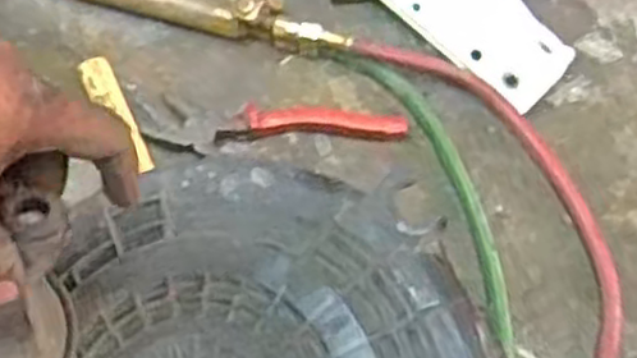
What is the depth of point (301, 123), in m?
0.719
